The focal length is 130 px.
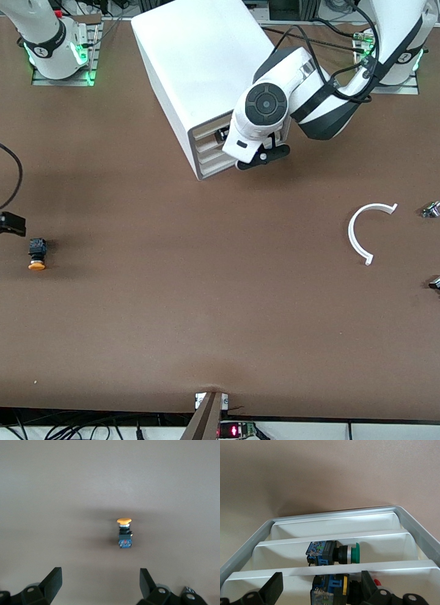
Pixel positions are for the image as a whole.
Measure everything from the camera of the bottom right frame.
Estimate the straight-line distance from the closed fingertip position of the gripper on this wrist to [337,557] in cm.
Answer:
4.1

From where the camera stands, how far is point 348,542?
21.4cm

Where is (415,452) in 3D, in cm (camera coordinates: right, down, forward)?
(14.1, -12.0, 22.0)

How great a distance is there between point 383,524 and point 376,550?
0.225 ft

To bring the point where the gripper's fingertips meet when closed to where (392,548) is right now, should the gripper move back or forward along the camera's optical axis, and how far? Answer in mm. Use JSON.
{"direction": "forward", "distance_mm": 46}

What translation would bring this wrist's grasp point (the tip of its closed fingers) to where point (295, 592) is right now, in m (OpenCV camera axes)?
(-0.037, 0.029, 0.012)

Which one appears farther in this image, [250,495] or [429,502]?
[250,495]

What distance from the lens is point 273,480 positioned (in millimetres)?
264

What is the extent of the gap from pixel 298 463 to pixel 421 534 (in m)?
0.23

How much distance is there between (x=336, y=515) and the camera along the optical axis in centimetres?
27.9

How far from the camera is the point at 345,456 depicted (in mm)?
232

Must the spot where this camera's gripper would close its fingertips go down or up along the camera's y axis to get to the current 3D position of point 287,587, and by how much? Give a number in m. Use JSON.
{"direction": "down", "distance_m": 0.020}

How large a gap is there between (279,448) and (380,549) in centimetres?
24.4

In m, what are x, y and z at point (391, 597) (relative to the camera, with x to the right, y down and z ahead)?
(0.046, 0.055, 0.100)

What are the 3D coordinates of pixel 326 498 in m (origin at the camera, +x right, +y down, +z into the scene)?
(-0.010, -0.054, 0.274)

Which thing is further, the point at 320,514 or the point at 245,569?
the point at 320,514

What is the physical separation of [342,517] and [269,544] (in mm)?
146

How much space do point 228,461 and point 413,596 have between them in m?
0.34

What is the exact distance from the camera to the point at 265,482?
26.7 centimetres

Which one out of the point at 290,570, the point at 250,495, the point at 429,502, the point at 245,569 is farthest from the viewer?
the point at 250,495

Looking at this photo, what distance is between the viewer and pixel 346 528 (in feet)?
0.91

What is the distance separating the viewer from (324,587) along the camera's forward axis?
14.6 centimetres

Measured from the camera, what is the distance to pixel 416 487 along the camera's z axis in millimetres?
249

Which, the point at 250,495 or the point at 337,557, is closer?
the point at 337,557

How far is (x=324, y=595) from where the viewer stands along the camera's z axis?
5.54 inches

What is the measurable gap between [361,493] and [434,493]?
0.454 ft

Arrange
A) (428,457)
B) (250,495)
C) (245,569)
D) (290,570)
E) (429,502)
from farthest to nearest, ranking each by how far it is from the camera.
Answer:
(250,495) > (429,502) > (428,457) > (245,569) > (290,570)
